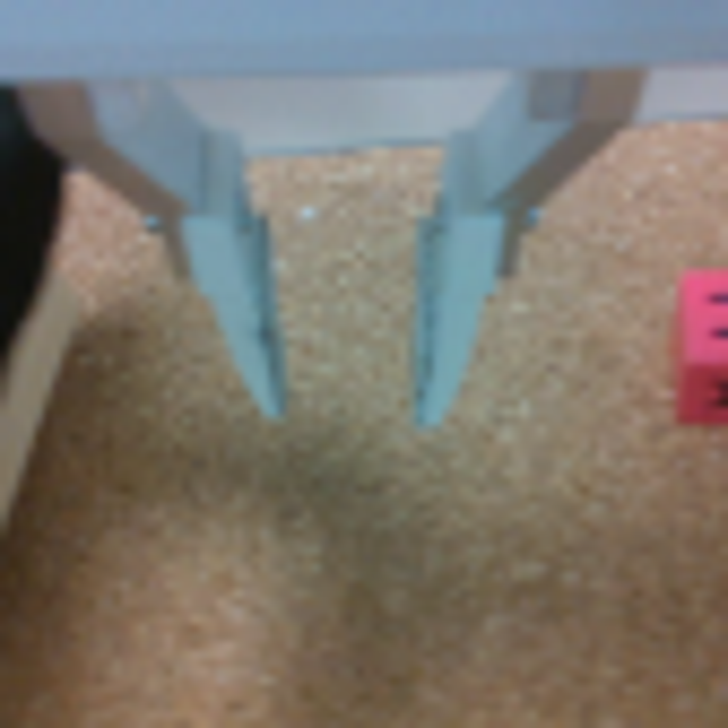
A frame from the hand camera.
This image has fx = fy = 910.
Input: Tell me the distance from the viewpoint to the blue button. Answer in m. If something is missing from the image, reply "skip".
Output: skip
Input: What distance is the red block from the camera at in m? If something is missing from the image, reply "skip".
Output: roughly 0.266m
